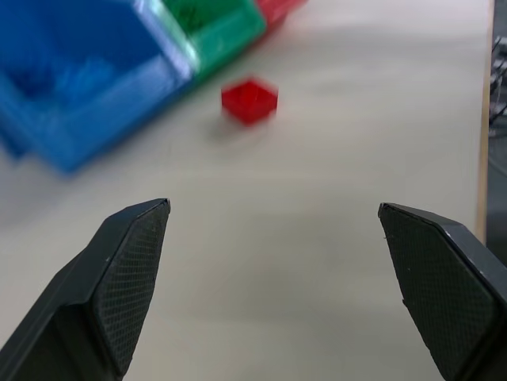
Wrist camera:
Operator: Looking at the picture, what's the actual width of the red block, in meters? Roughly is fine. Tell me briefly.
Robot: Width-wise, the red block comes in at 0.04 metres.
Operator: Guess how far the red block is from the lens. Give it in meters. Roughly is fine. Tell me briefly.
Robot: Seen from the camera, the red block lies at a depth of 0.24 metres.
